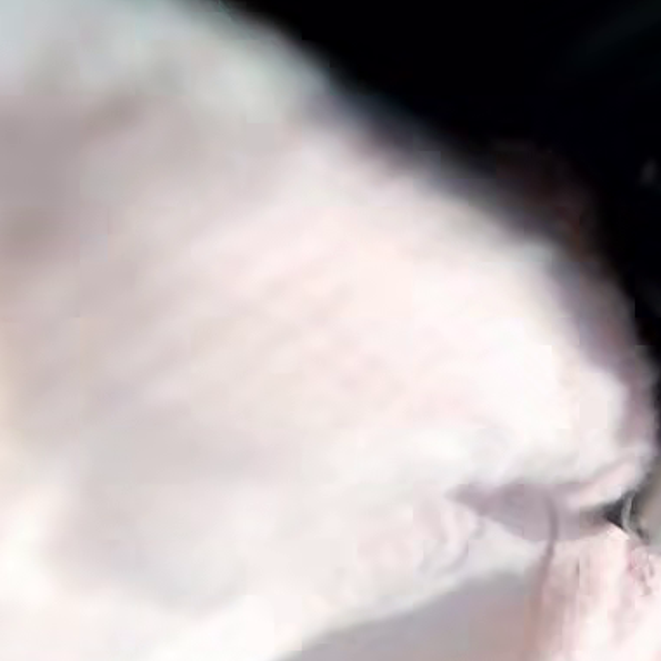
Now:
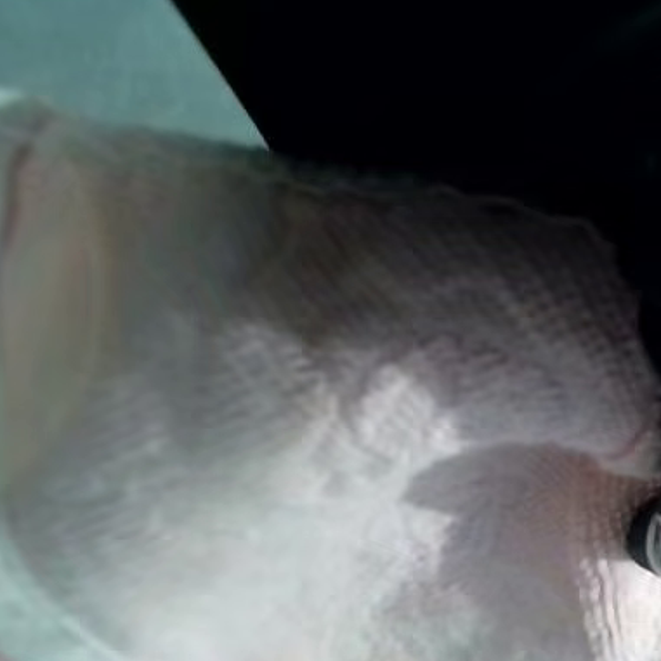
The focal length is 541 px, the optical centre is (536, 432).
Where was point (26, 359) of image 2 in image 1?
out of view
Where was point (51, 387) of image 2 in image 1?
out of view
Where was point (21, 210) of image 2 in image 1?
out of view
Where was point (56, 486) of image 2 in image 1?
out of view
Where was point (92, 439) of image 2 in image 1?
out of view
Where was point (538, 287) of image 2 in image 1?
moved
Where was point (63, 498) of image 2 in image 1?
out of view
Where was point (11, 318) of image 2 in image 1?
out of view
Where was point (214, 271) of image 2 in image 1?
out of view
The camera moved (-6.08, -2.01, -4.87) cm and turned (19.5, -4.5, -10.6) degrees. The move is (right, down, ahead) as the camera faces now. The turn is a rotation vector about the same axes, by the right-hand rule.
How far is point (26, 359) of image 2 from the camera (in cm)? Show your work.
In image 1: out of view, so can't triangulate
Depth by eye ≈ 12.8 cm
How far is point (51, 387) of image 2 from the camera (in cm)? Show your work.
In image 1: out of view, so can't triangulate
Depth by eye ≈ 12.8 cm
